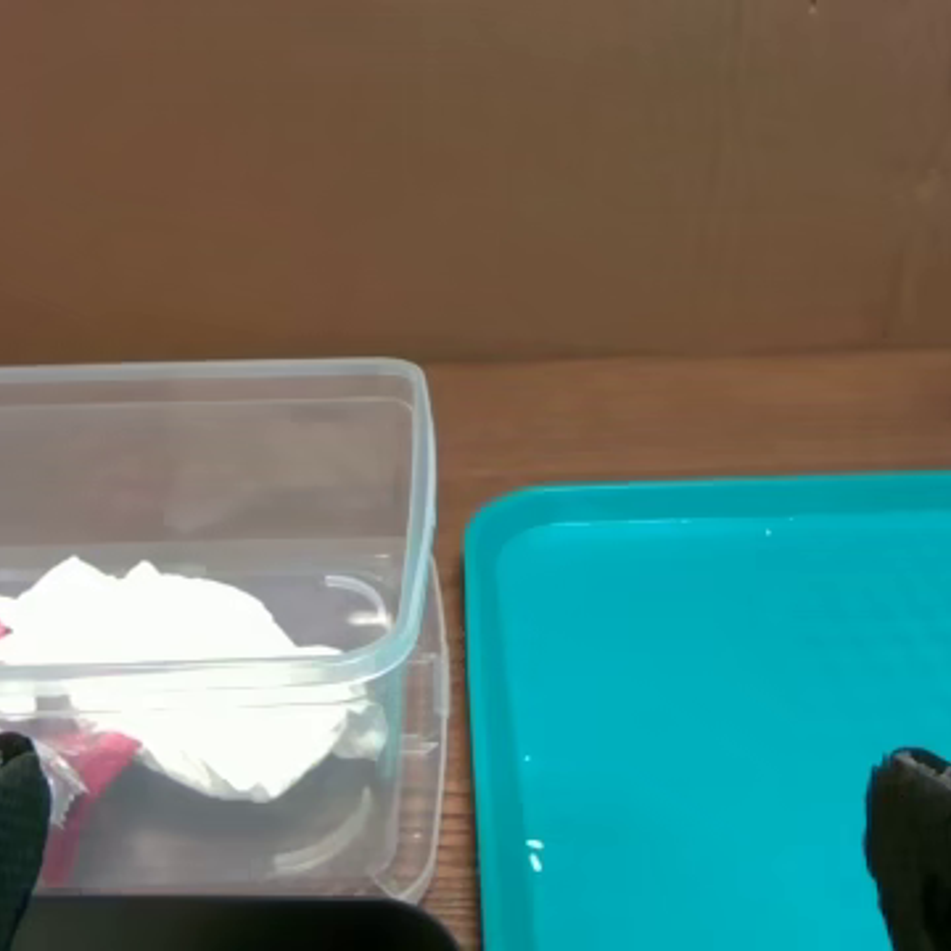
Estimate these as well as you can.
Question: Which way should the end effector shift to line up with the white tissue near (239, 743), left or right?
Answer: left

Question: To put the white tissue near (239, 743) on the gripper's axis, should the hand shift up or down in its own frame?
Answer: down

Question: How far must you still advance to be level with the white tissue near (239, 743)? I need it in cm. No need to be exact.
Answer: 9

